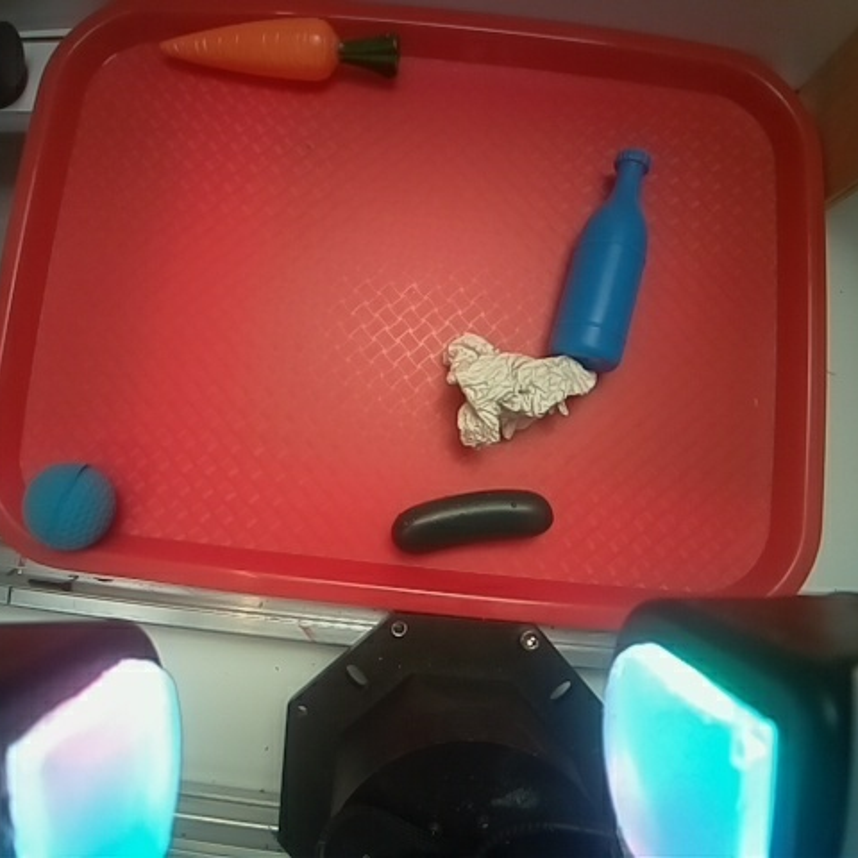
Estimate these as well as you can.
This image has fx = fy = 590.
Cropping slivers off the image's lower edge, which object is lost sooner, the toy carrot or the light blue dimpled ball?
the light blue dimpled ball

If objects in the photo were listed from top to bottom, which of the bottle @ column 606, row 274 or the light blue dimpled ball would come later?
the light blue dimpled ball

Is the claim 'the light blue dimpled ball is not on the left side of the photo' correct?
no

If the light blue dimpled ball is going to bump into the crumpled white paper wad by moving sideways, it has to move which way in the picture, left or right?
right

If I push the toy carrot from its right side, will it move toward the centre or away from the centre of the photo?
away from the centre

Suppose a tracker confused the two and placed the crumpled white paper wad at the toy carrot's location. In the image, is its error toward the left or right?
left

